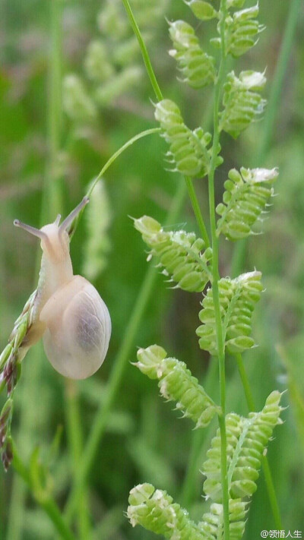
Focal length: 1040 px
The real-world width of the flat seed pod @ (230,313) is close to 0.7 cm.
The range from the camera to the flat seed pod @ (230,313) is 14.3 cm.
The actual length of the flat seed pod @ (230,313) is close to 1.2 cm.
